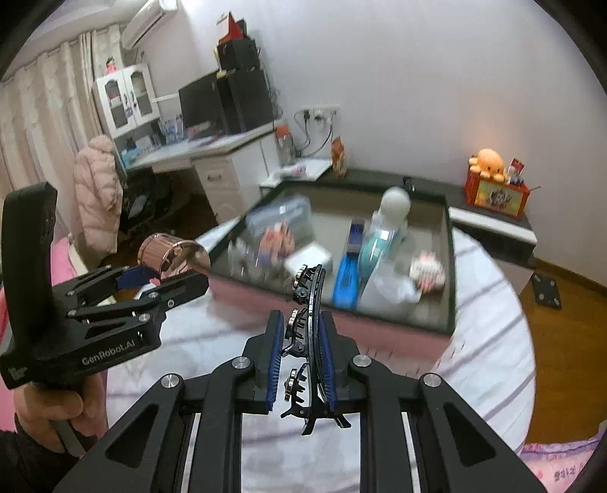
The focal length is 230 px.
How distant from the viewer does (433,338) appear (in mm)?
162

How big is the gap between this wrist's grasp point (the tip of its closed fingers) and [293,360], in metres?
0.109

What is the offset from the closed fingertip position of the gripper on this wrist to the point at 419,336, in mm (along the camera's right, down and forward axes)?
(99, 27, 39)

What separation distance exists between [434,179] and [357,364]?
1.354 metres

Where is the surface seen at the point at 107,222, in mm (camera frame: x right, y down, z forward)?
(-1363, -268, 1234)

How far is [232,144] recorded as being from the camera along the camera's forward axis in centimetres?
101.0

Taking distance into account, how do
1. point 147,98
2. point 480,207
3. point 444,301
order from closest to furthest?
point 444,301, point 480,207, point 147,98

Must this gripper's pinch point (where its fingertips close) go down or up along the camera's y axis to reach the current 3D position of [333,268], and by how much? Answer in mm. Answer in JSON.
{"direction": "up", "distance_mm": 26}

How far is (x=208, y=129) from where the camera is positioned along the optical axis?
150.2 centimetres

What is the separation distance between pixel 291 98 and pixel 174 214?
1.625 metres

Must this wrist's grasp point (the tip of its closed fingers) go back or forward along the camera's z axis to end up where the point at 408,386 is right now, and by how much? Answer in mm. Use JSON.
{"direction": "back", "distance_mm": 65}

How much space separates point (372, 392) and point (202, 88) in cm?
177.0

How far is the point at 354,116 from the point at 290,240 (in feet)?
3.771

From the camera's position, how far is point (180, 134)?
172.5cm

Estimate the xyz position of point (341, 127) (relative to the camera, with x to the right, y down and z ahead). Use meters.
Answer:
(0.241, -0.761, 1.173)

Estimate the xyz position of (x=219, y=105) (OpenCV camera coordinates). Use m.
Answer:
(-0.445, -0.860, 1.042)

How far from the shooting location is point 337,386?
66 millimetres

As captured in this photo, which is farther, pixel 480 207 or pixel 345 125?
pixel 345 125

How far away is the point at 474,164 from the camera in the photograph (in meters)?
0.793

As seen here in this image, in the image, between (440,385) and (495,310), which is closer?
(440,385)

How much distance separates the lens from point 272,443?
0.512 feet

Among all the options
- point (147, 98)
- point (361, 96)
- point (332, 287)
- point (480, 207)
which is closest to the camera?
point (332, 287)

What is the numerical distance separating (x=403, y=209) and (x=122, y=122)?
2438 mm

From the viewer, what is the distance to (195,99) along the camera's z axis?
1.253 metres

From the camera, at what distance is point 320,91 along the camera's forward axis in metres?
1.073

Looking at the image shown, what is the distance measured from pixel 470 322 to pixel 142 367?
0.390 meters

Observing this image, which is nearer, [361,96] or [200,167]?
[361,96]
